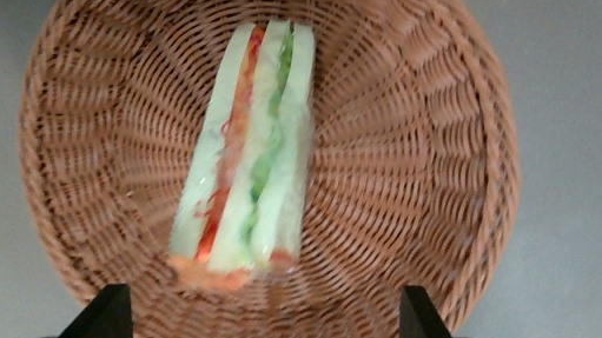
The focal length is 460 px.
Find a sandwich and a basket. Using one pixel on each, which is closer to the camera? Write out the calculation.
Sandwich: at (247, 160), depth ≈ 20.9 cm
Basket: at (418, 151), depth ≈ 27.7 cm
Comparison: 20.9 < 27.7
Closer to the camera: sandwich
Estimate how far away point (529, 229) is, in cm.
28.9
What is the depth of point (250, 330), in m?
0.308
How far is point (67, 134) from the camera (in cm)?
29.5
